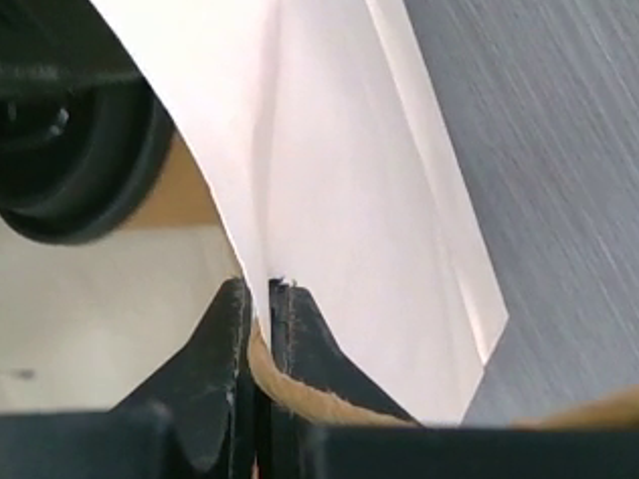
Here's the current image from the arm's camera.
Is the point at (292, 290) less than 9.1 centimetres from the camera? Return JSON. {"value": false}
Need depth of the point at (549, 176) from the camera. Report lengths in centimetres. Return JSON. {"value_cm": 44.1}
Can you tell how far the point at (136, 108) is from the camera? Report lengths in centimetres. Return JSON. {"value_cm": 23.6}
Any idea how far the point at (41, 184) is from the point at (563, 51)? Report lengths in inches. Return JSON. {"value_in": 12.2}
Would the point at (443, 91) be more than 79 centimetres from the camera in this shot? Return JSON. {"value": false}
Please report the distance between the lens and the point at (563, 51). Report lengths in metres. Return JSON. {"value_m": 0.441}
